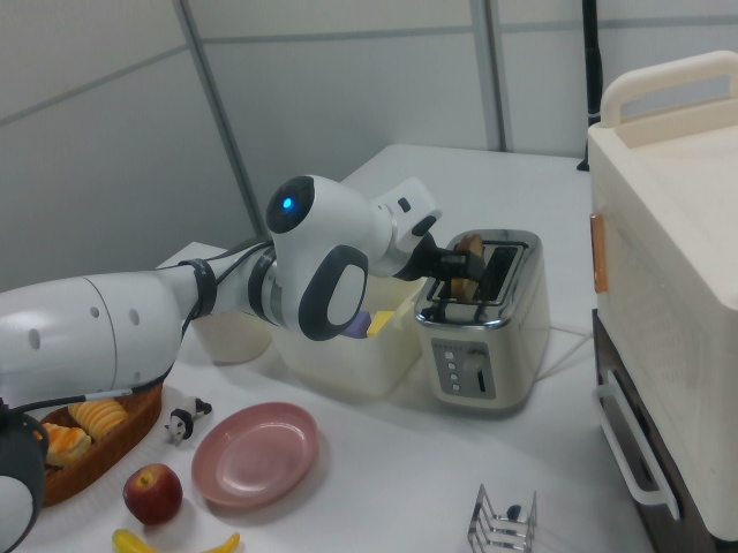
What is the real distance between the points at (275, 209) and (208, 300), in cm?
13.1
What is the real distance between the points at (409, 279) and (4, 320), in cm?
49.2
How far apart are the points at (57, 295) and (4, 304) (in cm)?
4.0
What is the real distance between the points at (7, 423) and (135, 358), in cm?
10.9
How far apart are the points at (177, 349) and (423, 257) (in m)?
0.36
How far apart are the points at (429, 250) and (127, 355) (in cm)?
42.2
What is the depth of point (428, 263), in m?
0.89
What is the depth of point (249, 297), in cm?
81.1
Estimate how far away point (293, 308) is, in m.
0.76
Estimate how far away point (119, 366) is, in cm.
59.5
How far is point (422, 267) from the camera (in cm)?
88.9
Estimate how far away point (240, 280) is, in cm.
81.5
